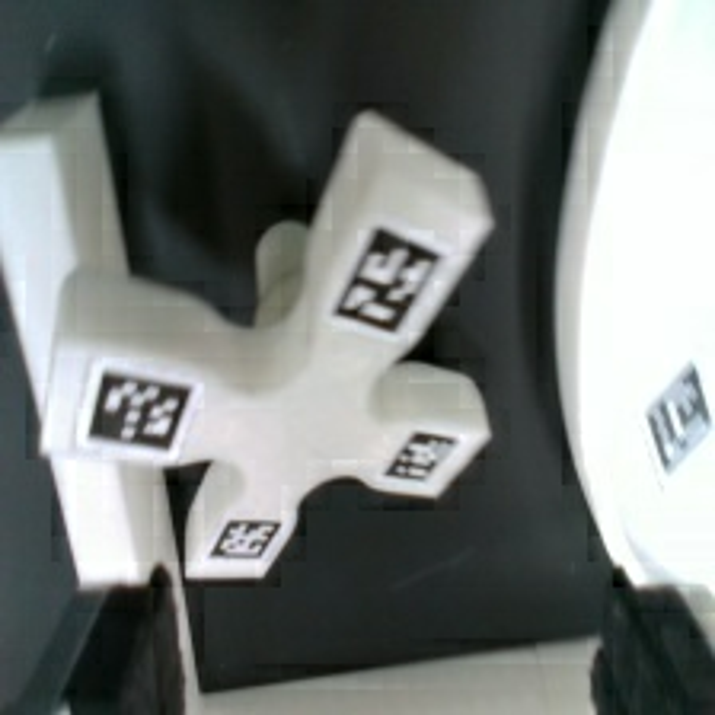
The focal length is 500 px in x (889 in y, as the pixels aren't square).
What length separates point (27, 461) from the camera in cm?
19.1

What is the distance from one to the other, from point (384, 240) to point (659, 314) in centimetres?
12.5

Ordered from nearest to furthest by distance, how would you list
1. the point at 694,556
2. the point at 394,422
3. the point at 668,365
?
1. the point at 394,422
2. the point at 668,365
3. the point at 694,556

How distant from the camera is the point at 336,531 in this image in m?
0.21

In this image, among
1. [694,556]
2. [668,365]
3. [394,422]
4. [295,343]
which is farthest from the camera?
[694,556]

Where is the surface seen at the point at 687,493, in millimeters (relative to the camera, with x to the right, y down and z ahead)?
(132, 32, 205)

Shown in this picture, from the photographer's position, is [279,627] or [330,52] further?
[279,627]

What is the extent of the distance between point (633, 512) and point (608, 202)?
0.08 meters

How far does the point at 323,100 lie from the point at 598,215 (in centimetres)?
8.9

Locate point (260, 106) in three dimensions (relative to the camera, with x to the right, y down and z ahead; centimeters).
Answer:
(-3.3, -4.4, 16.2)

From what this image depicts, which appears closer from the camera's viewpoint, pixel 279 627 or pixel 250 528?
pixel 250 528

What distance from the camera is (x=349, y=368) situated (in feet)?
0.44

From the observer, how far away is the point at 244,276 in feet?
0.58

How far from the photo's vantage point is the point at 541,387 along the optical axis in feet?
0.64

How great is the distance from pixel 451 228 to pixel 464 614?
5.46 inches

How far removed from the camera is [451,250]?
0.12 meters

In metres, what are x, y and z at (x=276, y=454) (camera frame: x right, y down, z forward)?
(-0.026, 0.017, 0.150)

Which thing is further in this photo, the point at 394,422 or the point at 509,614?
the point at 509,614

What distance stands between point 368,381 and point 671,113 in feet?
0.37

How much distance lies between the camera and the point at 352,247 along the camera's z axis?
0.11m

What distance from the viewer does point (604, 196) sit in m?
0.16

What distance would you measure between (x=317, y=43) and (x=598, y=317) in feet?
0.35

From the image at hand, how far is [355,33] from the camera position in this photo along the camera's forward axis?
0.16 m
